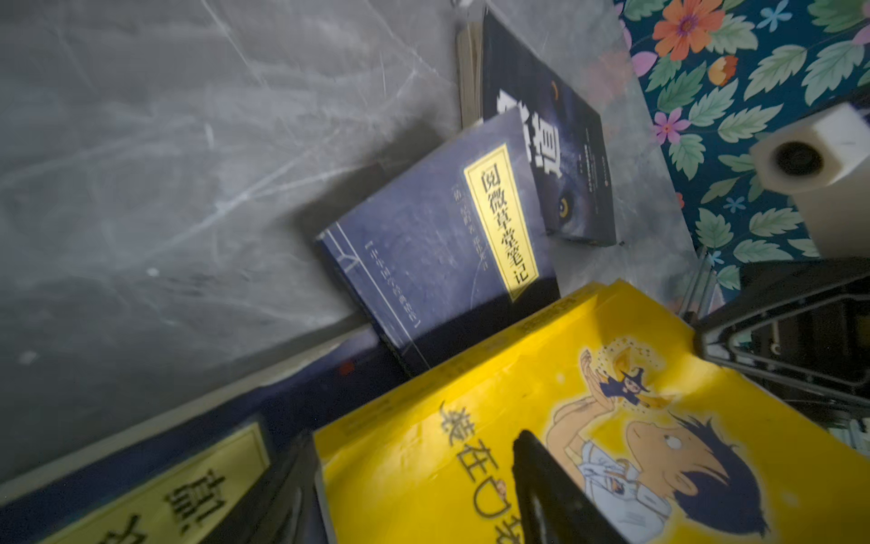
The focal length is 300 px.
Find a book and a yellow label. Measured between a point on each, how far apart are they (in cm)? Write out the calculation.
Book: at (505, 80), depth: about 24.4 cm
Yellow label: at (487, 174), depth: about 17.5 cm
Offset in the image plane: about 9.7 cm
Depth offset = 24.4 - 17.5 = 6.9 cm
Straight-line distance = sqrt(offset in the image plane^2 + depth offset^2) = sqrt(9.7^2 + 6.9^2) = 11.9 cm
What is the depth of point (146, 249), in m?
0.115
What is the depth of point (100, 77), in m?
0.115
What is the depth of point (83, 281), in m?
0.104
